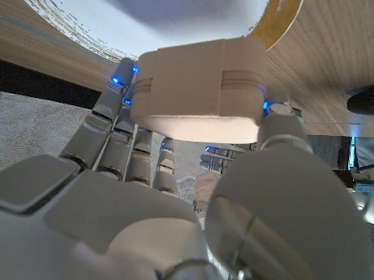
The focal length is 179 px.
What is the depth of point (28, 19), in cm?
24.2
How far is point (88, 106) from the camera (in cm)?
53.1
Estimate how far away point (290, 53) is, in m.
0.226
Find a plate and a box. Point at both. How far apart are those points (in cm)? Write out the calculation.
Plate: at (285, 11), depth ≈ 15.0 cm
Box: at (199, 89), depth ≈ 10.7 cm
Difference across the image ≈ 10.6 cm
Depth difference = 15.0 − 10.7 = 4.3 cm
Distance = √(difference across the image² + depth difference²) = √(10.6² + 4.3²) = 11.4 cm
